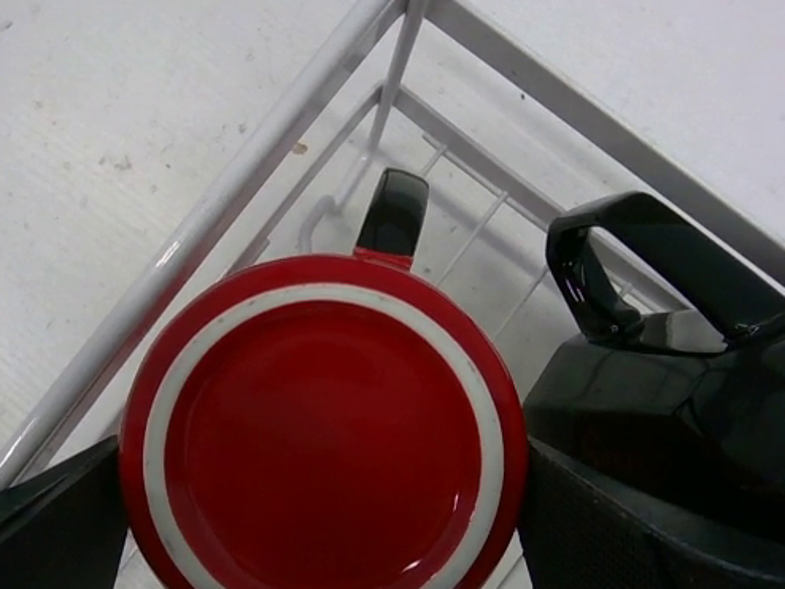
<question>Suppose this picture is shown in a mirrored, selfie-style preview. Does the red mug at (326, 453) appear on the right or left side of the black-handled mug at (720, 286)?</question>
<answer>right</answer>
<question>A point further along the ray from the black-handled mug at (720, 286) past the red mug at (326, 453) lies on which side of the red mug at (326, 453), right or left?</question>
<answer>left</answer>
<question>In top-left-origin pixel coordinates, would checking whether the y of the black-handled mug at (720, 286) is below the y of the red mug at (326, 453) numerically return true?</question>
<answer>yes</answer>
